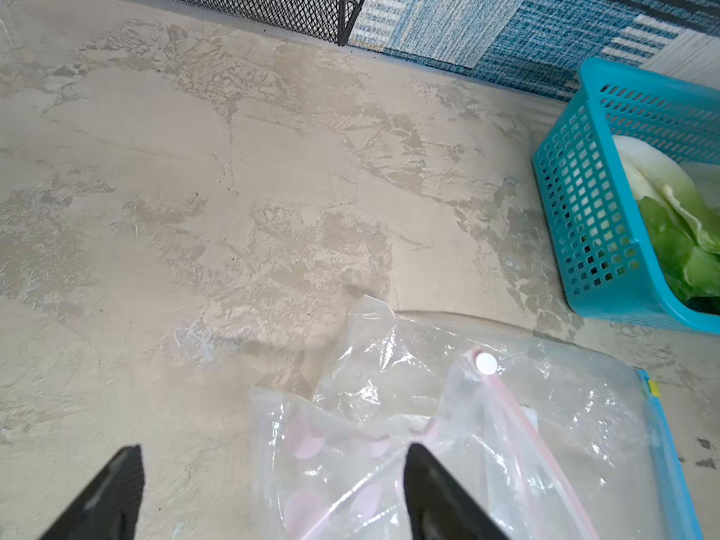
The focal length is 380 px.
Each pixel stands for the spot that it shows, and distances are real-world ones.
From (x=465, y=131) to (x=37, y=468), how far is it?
0.522m

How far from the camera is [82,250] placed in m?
0.267

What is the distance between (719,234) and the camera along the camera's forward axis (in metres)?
0.423

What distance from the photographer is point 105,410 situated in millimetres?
244

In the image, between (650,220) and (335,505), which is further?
(650,220)

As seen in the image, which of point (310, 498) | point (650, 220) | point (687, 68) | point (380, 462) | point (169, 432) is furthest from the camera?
point (687, 68)

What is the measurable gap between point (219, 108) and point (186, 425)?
28.6 cm

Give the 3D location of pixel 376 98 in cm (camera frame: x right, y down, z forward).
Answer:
(1.5, -19.3, 45.7)

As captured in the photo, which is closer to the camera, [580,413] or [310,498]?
[310,498]

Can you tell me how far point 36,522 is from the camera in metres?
0.210

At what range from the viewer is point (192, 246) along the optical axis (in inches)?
12.11

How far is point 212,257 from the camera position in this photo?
0.312 meters

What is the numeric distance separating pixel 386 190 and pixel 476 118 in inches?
7.13

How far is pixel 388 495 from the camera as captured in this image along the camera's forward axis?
1.028 ft

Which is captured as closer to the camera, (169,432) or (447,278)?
(169,432)

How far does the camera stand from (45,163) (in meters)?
0.274

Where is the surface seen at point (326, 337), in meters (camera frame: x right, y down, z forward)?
(-0.033, 0.054, 0.334)

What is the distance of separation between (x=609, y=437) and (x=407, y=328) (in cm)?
21.1

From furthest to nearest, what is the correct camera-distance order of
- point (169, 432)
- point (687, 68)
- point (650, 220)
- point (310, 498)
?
point (687, 68), point (650, 220), point (310, 498), point (169, 432)

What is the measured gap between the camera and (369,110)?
0.445m

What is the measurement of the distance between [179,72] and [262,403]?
322mm

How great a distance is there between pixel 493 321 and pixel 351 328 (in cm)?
15.2

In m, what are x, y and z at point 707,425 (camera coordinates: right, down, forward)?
(0.334, 0.143, 0.478)
